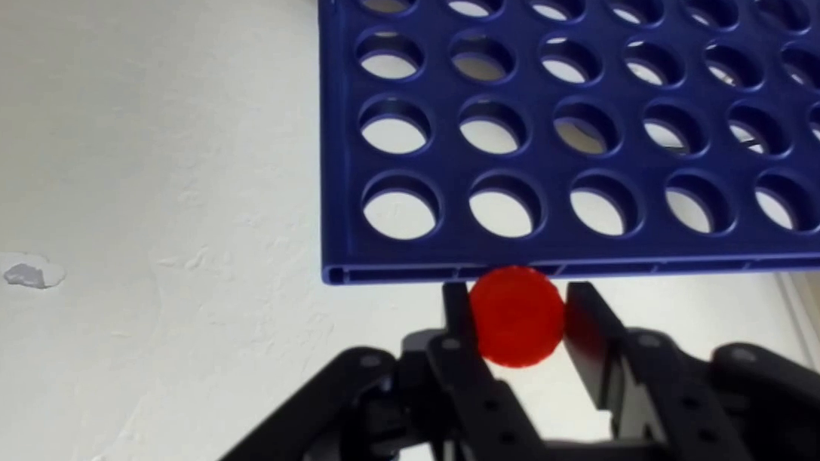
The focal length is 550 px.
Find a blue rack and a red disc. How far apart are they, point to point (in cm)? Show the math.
Blue rack: pixel (738, 61), depth ≈ 22.8 cm
Red disc: pixel (517, 300), depth ≈ 16.2 cm
Gap in the image plane ≈ 13.8 cm
Depth gap = 22.8 - 16.2 = 6.6 cm
Total distance = sqrt(gap in the image plane^2 + depth gap^2) = sqrt(13.8^2 + 6.6^2) = 15.3 cm
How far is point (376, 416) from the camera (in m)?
0.115
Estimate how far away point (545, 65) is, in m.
0.226
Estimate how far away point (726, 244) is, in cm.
18.5
